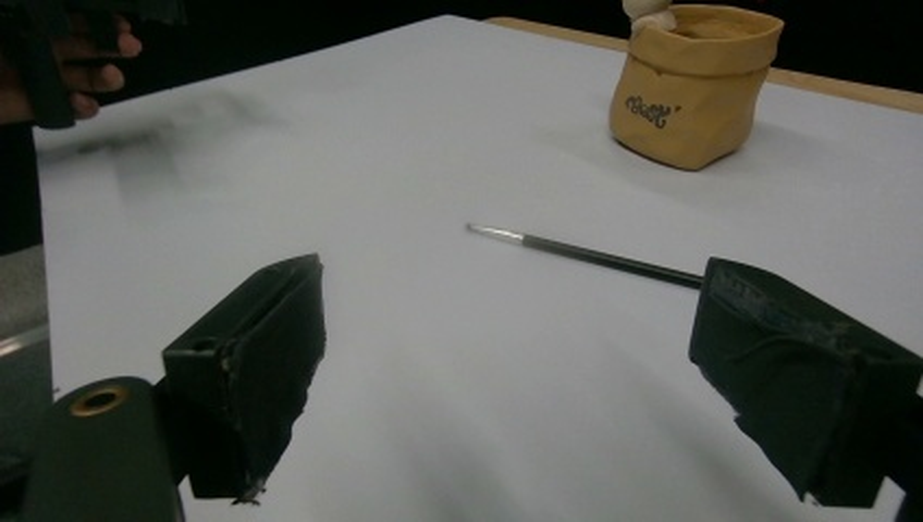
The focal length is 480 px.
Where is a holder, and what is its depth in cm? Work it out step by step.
Location: (693, 85)
Edges: (626, 62), (755, 102)
Size in pixels = sqrt((755 - 626)^2 + (102 - 62)^2) = 135 px
True size: about 7.6 cm
Distance from the camera = focal length * true size / size in pixels = 480 * 7.6 / 135 = 27.0 cm
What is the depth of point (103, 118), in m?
0.466
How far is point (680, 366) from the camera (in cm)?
18.1
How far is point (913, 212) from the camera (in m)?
0.238
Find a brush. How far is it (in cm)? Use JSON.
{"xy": [586, 253], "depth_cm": 23.6}
